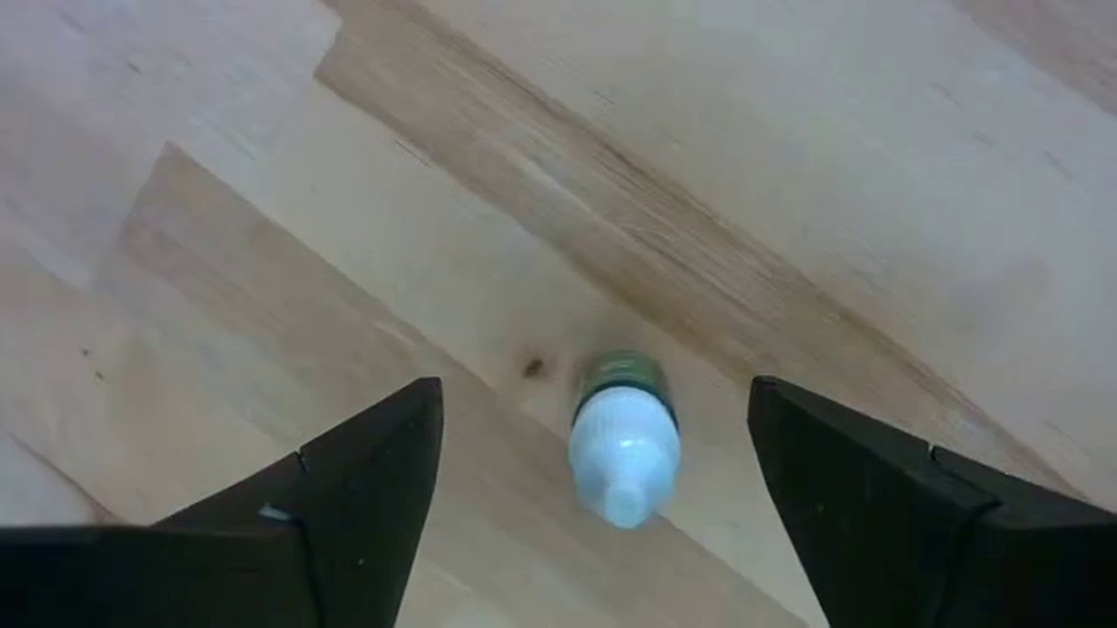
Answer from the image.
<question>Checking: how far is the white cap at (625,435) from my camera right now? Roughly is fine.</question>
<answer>3 inches</answer>
